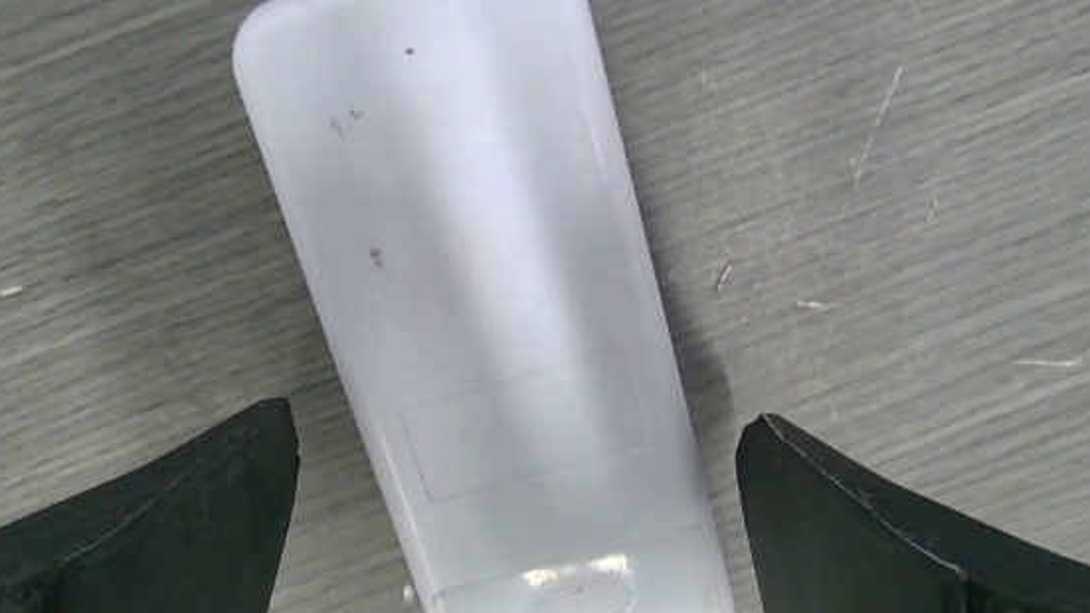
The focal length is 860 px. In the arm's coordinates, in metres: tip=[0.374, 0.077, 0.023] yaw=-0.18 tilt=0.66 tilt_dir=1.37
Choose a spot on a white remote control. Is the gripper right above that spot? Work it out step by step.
White remote control: pixel (481, 313)
Going straight down, the gripper lands at: (515, 431)
Offset right in the image ≈ -0.006 m
Offset up in the image ≈ 0.022 m
Image right, in the arm's axes = (cos(yaw), sin(yaw)) = (cos(-0.18), sin(-0.18)) = (0.984, -0.179)
Image up, in the arm's axes = (-sin(yaw), cos(yaw)) = (0.179, 0.984)
Move = offset right × image right + offset up × image up = -0.006 × (0.984, -0.179) + 0.022 × (0.179, 0.984) = (-0.002, 0.023) m
New position = tip + move = (0.374, 0.077) + (-0.002, 0.023) = (0.372, 0.100) m
Distance to move = √((-0.002)² + 0.023²) = 0.023 m
Lined up (within 0.02 m)? 0.023 ≥ 0.02, so no
